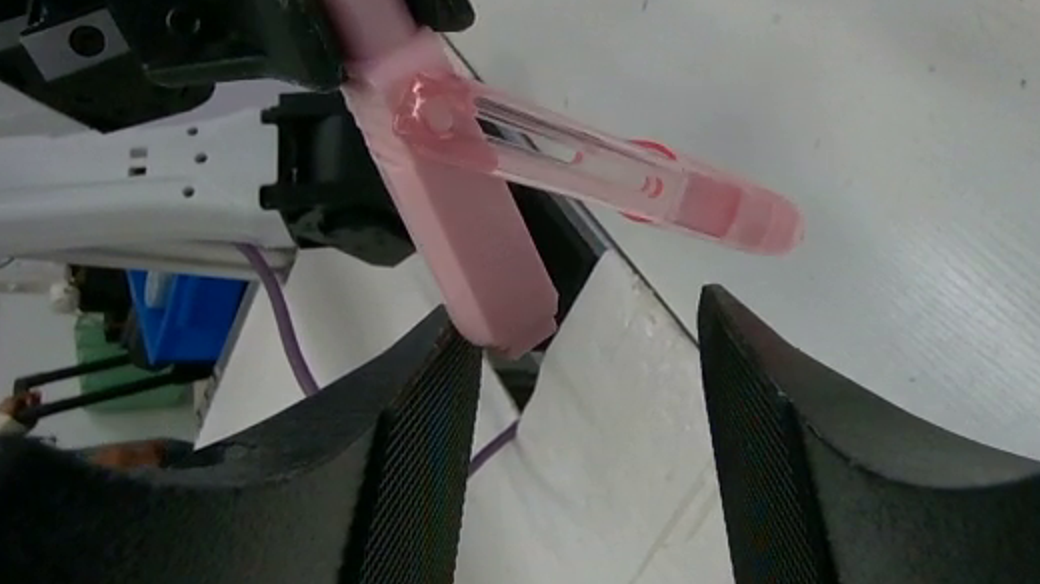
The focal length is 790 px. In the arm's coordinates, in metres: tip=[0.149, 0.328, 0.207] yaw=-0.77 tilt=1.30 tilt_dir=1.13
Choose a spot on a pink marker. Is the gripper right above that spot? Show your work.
Pink marker: at (429, 135)
Spot straight below the gripper: (1025, 338)
Error right in the image ≈ 0.032 m, after correcting for the viewing angle (in raw pixels, the point is left of the landing spot)
Error up in the image ≈ 0.009 m
Image right, in the arm's axes = (cos(yaw), sin(yaw)) = (cos(-0.77), sin(-0.77)) = (0.718, -0.696)
Image up, in the arm's axes = (-sin(yaw), cos(yaw)) = (0.696, 0.718)
Move = error right × image right + error up × image up = 0.032 × (0.718, -0.696) + 0.009 × (0.696, 0.718) = (0.029, -0.016) m
Target = tip + move = (0.149, 0.328) + (0.029, -0.016) = (0.178, 0.312) m
Distance to move = √(0.029² + (-0.016)²) = 0.033 m
Lined up (within 0.02 m)? 0.033 ≥ 0.02, so no
